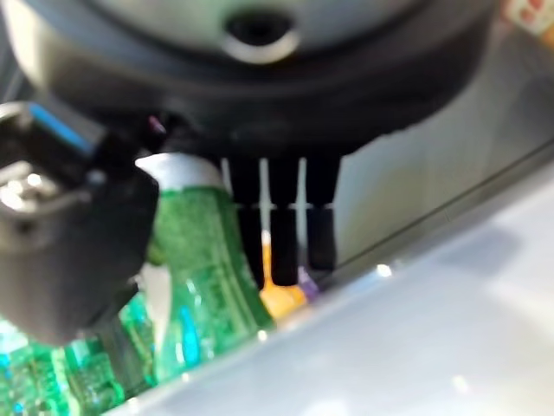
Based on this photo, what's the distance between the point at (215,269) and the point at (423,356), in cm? They're about 6.5 cm apart.
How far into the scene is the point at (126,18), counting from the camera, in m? 0.044 m or so.
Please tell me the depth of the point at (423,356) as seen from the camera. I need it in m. 0.075 m.
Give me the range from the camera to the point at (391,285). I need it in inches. Maybe 3.1 in.
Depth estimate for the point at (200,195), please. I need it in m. 0.075 m.
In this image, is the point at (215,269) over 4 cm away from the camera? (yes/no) yes
